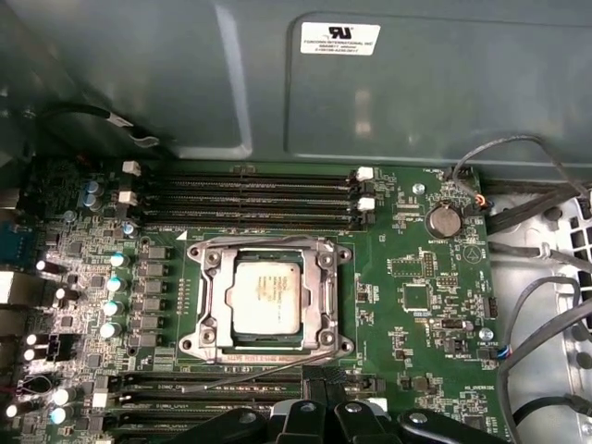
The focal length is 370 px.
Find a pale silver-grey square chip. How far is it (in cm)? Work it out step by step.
Position in the image: (266, 295)
Edge pixels: (264, 261), (264, 335)
Size in the image = 335 - 261 = 74 px
Real size ≈ 4.3 cm
Depth = focal length * real size / size in the image = 370 * 4.3 / 74 = 21.5 cm
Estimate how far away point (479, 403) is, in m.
0.21
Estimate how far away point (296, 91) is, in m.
0.18
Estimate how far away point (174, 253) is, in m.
0.23
